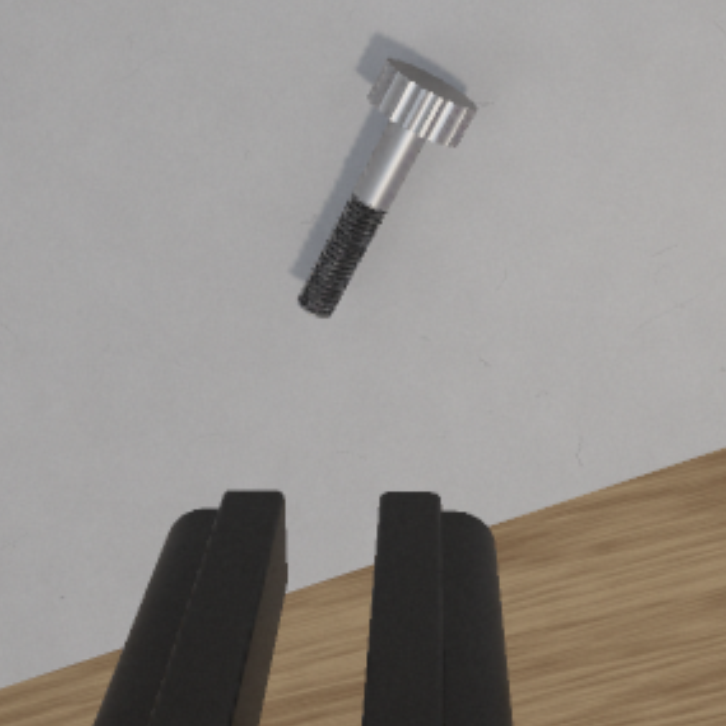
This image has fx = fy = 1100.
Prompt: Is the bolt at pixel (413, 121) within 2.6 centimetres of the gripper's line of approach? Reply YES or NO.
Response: YES.

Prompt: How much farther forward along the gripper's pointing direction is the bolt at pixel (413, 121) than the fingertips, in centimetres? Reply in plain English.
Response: Measured along the approach axis, the fingertips are short of the bolt at pixel (413, 121) by 18.4 centimetres.

